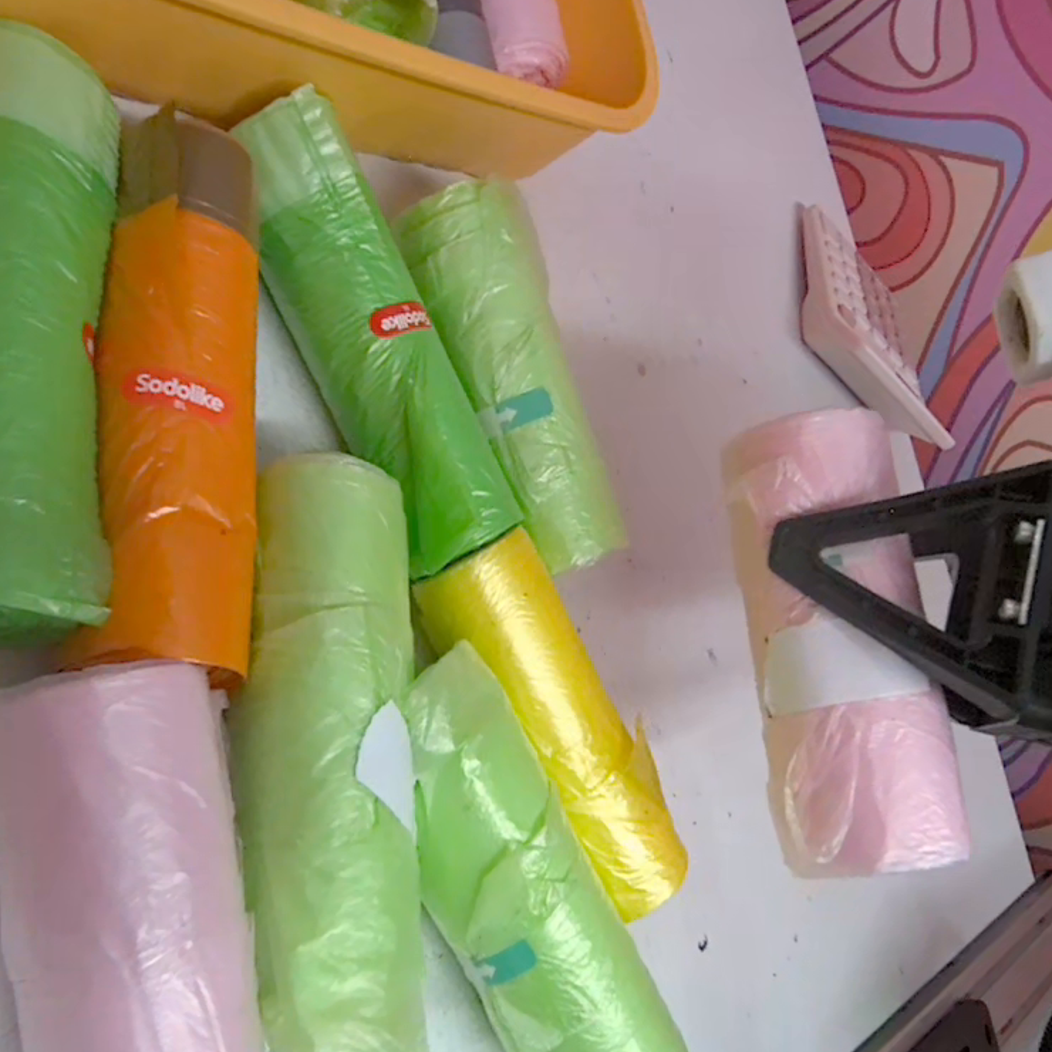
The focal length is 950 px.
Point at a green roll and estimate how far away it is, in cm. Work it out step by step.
Location: (515, 897)
Edges: (455, 951), (596, 877)
Size in the image = √((596 - 455)² + (951 - 877)²) = 159 px
Actual size ≈ 4.7 cm
Distance from the camera = focal length · actual size / size in the image = 950 · 4.7 / 159 = 28.1 cm
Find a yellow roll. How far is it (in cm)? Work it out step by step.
Location: (486, 607)
Edges: (463, 560), (658, 906)
Size in the image = √((658 - 463)² + (906 - 560)²) = 397 px
Actual size ≈ 12.8 cm
Distance from the camera = focal length · actual size / size in the image = 950 · 12.8 / 397 = 30.6 cm
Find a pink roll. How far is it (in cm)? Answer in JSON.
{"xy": [127, 944], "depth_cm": 20.0}
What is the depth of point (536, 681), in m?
0.313
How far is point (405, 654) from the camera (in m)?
0.268
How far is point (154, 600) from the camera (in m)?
0.226
